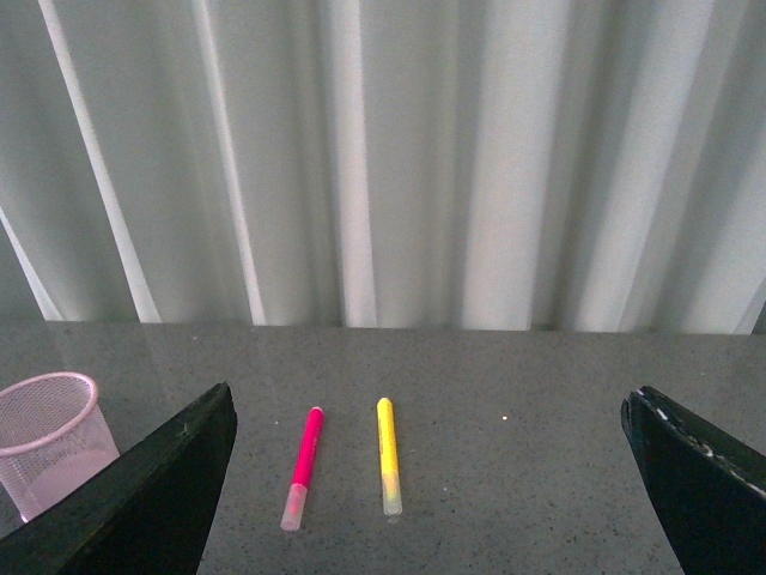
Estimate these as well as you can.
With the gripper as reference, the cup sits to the left.
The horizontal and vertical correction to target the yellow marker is 0.006m left and 0.284m down.
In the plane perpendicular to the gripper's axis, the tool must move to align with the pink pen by 0.081m left and 0.284m down.
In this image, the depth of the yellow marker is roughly 0.467m.
